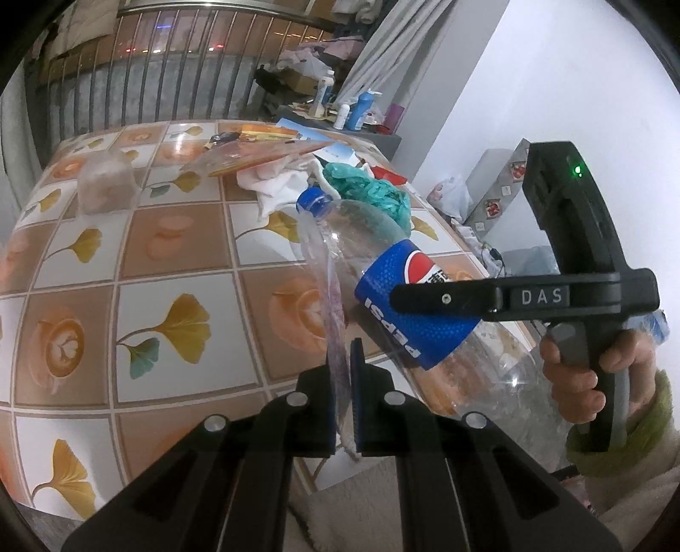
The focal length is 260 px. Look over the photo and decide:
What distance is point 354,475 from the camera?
0.420 ft

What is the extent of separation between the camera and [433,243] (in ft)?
1.123

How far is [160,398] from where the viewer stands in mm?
117

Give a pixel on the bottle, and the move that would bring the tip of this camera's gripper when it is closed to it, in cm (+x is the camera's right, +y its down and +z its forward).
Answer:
[413,331], offset (4.4, -0.8, 1.7)

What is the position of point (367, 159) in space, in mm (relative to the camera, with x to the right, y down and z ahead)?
(56, -253, 478)

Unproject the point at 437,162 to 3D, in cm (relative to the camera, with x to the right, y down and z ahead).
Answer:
(56.8, -71.3, 131.4)

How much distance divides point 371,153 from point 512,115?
154.1 centimetres

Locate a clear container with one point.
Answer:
(106, 182)

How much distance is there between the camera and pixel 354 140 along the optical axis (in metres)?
0.552

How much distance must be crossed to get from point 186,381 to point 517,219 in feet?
5.898

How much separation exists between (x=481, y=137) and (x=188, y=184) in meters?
1.709

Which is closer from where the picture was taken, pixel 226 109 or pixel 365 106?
pixel 365 106

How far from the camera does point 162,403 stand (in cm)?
11.6

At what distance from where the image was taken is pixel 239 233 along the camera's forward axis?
22.9cm

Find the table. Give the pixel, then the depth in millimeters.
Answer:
(127, 263), 162 millimeters

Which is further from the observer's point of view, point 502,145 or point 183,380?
point 502,145

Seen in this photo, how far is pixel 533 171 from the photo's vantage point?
0.342 ft

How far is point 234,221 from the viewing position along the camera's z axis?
239mm

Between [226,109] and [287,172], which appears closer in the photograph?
[287,172]

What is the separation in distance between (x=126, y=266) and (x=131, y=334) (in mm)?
65
